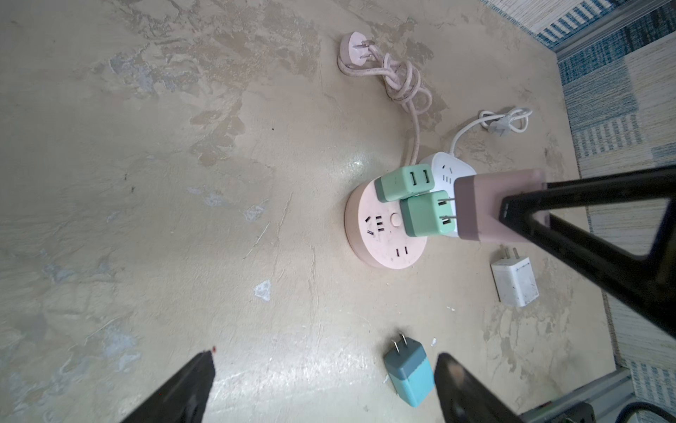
Pushing a blind up over this picture from the bottom, which disappears first: the white plug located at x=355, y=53 or the round pink power strip? Answer: the round pink power strip
Swiping the round pink power strip toward the gripper: left or right, from the camera's view? Answer: left
